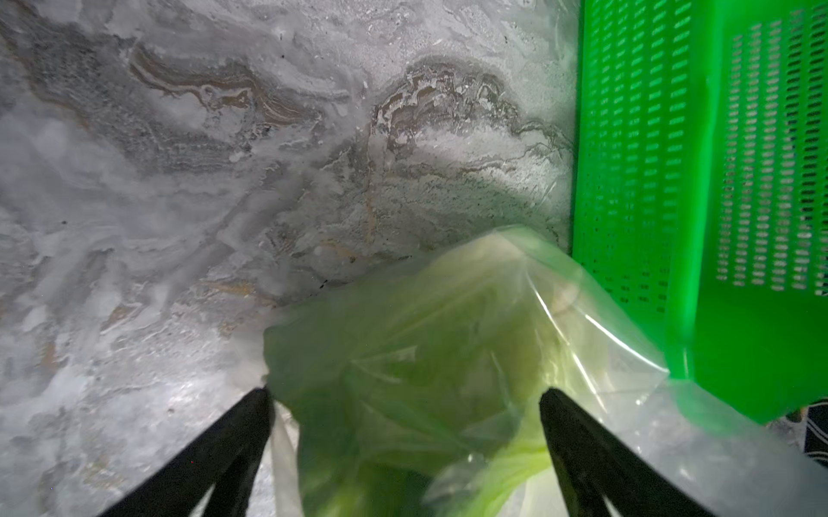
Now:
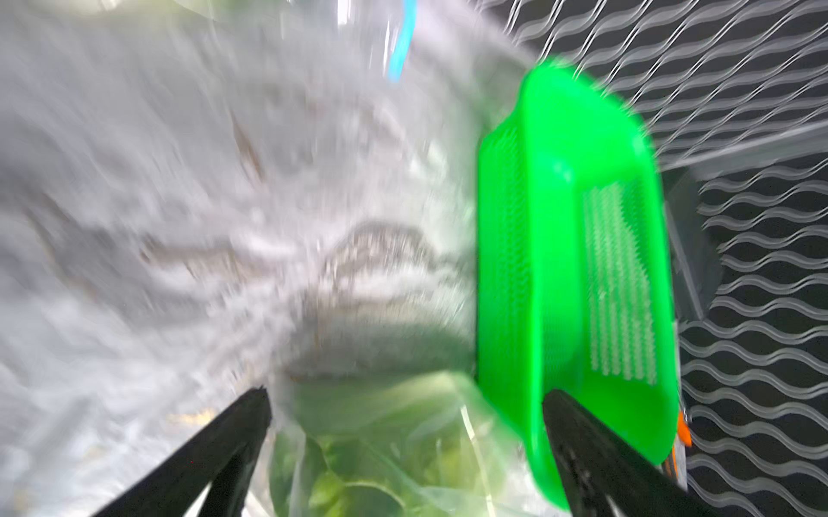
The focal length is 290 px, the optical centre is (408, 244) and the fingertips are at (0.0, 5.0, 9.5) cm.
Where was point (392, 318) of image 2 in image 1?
[464, 190]
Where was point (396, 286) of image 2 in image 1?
[470, 149]
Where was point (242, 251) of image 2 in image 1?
[265, 79]
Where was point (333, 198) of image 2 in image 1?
[383, 15]
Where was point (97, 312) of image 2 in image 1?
[90, 142]
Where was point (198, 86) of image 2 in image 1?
out of view
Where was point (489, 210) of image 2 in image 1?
[601, 46]
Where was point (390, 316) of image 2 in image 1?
[462, 187]
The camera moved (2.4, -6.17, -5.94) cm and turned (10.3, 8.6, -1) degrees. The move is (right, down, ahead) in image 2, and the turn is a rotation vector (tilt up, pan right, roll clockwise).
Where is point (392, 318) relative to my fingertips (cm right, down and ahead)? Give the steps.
Match in image 1: (464, 190)
Lens distortion: small, but non-square pixels can throw off triangulation
Depth by eye ≈ 27.1 cm
Right of the camera ≈ -1.5 cm
Down from the camera ≈ 6.4 cm
Offset = (right, down, depth) − fingertips = (-1.5, 6.4, 27.1) − (0.0, 5.0, 9.5) = (-1.5, 1.4, 17.6) cm
Between the fingers? no
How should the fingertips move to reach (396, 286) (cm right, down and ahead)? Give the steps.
Match in image 1: (470, 149)
Lens distortion: small, but non-square pixels can throw off triangulation
Depth by eye ≈ 27.6 cm
Right of the camera ≈ -1.1 cm
Down from the camera ≈ 3.7 cm
Offset = (right, down, depth) − fingertips = (-1.1, 3.7, 27.6) − (0.0, 5.0, 9.5) = (-1.1, -1.3, 18.1) cm
Between the fingers? no
